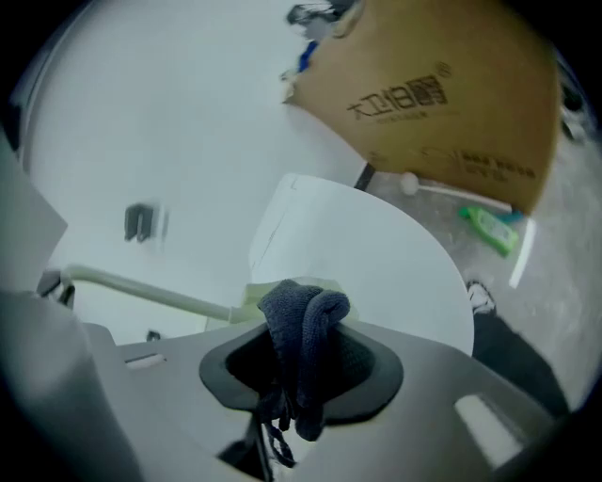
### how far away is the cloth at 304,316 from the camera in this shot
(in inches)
3.2 inches.

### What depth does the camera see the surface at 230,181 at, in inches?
Somewhere near 22.5 inches.

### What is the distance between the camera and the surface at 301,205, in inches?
13.8 inches, roughly.

